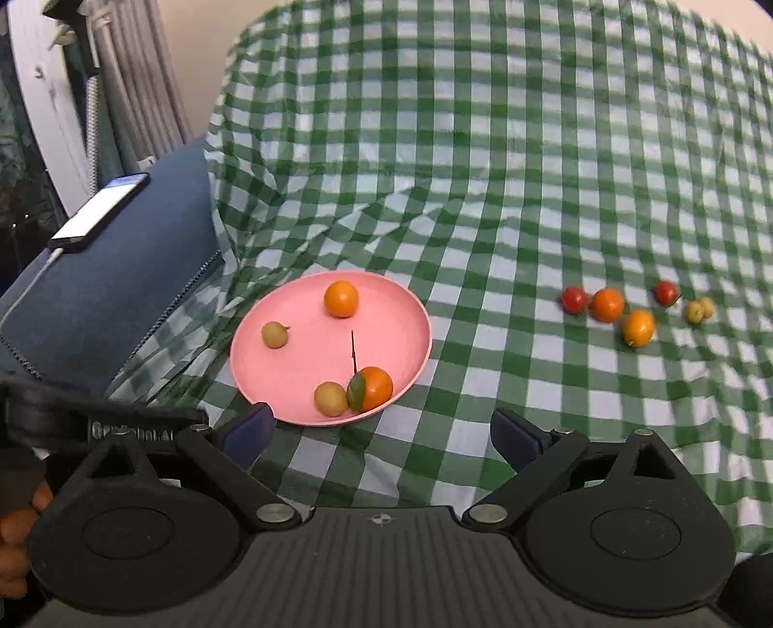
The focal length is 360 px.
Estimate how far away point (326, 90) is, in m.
0.538
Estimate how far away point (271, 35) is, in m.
0.499
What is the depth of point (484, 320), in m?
0.382
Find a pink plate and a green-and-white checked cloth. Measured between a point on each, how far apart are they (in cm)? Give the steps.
Pink plate: at (300, 357), depth ≈ 35.9 cm
Green-and-white checked cloth: at (483, 144), depth ≈ 53.7 cm
Difference in the image plane ≈ 41.7 cm
Depth difference = 53.7 - 35.9 = 17.8 cm
Total distance = sqrt(difference in the image plane^2 + depth difference^2) = sqrt(41.7^2 + 17.8^2) = 45.3 cm
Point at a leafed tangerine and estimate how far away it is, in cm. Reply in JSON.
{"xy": [374, 388], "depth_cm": 29.1}
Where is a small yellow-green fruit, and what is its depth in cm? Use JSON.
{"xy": [274, 334], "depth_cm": 36.0}
